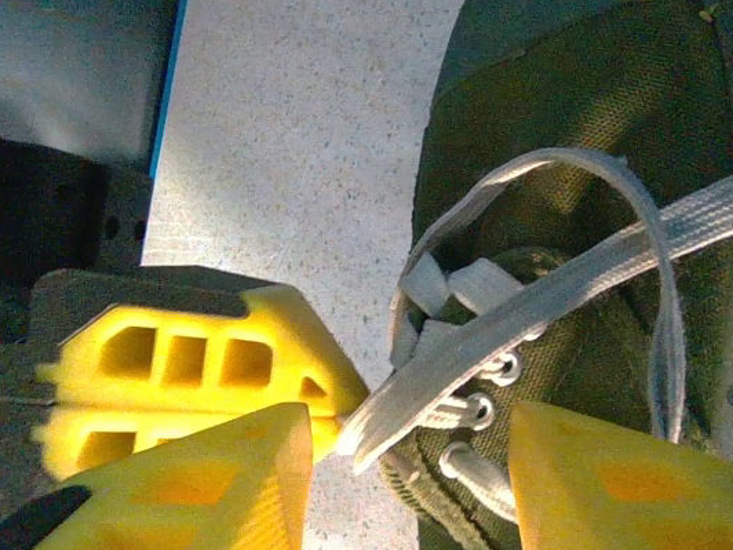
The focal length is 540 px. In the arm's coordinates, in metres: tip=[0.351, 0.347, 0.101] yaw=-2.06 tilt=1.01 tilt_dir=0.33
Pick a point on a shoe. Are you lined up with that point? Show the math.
Shoe: at (597, 50)
Going straight down, the gripper lands at: (543, 403)
Error right in the image ~ 0.015 m
Error up in the image ~ 0.078 m
Image right, in the arm's axes = (cos(yaw), sin(yaw)) = (cos(-2.06), sin(-2.06)) = (-0.470, -0.883)
Image up, in the arm's axes = (-sin(yaw), cos(yaw)) = (0.883, -0.470)
Move = error right * image right + error up * image up = 0.015 * (-0.470, -0.883) + 0.078 * (0.883, -0.470) = (0.062, -0.050) m
New position = tip + move = (0.351, 0.347) + (0.062, -0.050) = (0.413, 0.297) m
Length of the move = sqrt(0.062**2 + (-0.050)**2) = 0.080 m
Lined up (within 0.02 m)? 0.080 >= 0.02, so no
